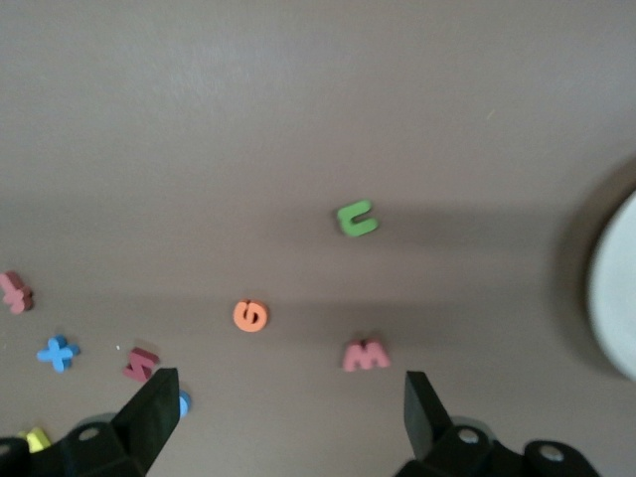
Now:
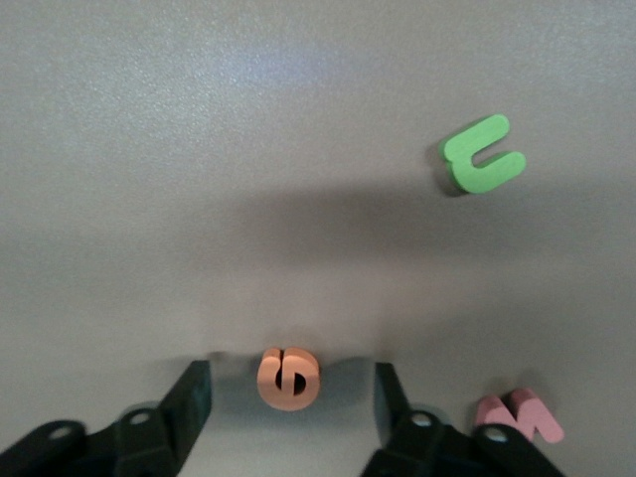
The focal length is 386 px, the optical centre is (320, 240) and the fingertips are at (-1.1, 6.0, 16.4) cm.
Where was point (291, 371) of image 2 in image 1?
[252, 311]
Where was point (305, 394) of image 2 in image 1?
[258, 323]
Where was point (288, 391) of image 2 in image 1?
[249, 320]
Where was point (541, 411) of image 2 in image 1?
[379, 350]
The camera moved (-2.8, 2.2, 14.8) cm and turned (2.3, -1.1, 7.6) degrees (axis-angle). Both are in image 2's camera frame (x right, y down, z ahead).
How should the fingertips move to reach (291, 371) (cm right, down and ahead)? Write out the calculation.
Match in image 1: (252, 311)
Lens distortion: small
Corrected for the turn = (252, 311) rotated by (-2.3, 1.1, -7.6) degrees = (270, 335)
Disparity in y = 335 - 371 = -36 px
Pixels from centre = 335 - 240 = 95 px
Depth = (focal length * move down - pixels from centre * move ahead) / disparity = (386 * 2.2 - 95 * 14.8) / (-36) = (849.2 - 1406) / (-36) = -556.8 / (-36) = 15.5 cm
Right of the camera = (x - centre x) * depth / focal length = (291 - 320) * 15.5 / 386 = -1.2 cm
Down from the camera = (y - centre y) * depth / focal length = (371 - 240) * 15.5 / 386 = 5.3 cm
Offset = (right, down, depth) - fingertips = (-1.2, 5.3, 15.5) - (-1.1, 6.0, 16.4) = (-0.1, -0.7, -0.9) cm
Between the fingers? yes
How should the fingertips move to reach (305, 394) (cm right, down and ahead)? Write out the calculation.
Match in image 1: (258, 323)
Lens distortion: small
Corrected for the turn = (258, 323) rotated by (-2.3, 1.1, -7.6) degrees = (278, 346)
Disparity in y = 346 - 394 = -48 px
Pixels from centre = 346 - 240 = 106 px
Depth = (focal length * move down - pixels from centre * move ahead) / disparity = (386 * 2.2 - 106 * 14.8) / (-48) = (849.2 - 1568.8) / (-48) = -719.6 / (-48) = 15.0 cm
Right of the camera = (x - centre x) * depth / focal length = (305 - 320) * 15.0 / 386 = -0.6 cm
Down from the camera = (y - centre y) * depth / focal length = (394 - 240) * 15.0 / 386 = 6.0 cm
Offset = (right, down, depth) - fingertips = (-0.6, 6.0, 15.0) - (-1.1, 6.0, 16.4) = (0.5, 0.0, -1.4) cm
Between the fingers? yes
